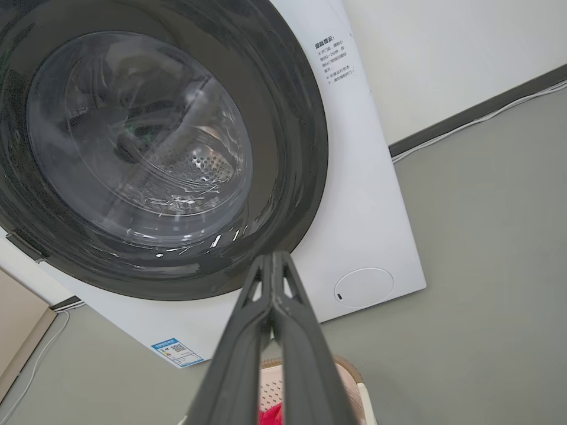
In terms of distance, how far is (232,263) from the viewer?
0.43m

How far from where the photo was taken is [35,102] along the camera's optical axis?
326 millimetres

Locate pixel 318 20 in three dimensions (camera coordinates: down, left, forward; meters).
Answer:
(-0.191, -0.035, 0.285)

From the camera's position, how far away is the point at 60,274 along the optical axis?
17.48 inches

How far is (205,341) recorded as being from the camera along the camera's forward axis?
1.896ft

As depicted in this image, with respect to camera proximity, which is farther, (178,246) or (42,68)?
(178,246)

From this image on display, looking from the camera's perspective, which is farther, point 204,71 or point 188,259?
point 188,259

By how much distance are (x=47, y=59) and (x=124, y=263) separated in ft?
0.94

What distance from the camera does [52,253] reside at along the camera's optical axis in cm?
40.2

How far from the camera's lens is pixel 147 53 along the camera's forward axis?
0.31 m

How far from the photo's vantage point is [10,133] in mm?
333

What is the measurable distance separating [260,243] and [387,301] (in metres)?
0.27

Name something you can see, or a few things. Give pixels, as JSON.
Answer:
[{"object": "basket", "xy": [348, 372]}]

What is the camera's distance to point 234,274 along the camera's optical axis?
443 mm

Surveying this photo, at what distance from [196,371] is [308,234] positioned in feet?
1.31

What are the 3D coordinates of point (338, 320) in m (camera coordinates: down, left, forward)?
(0.203, -0.103, 0.544)

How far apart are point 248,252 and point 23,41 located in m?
0.36
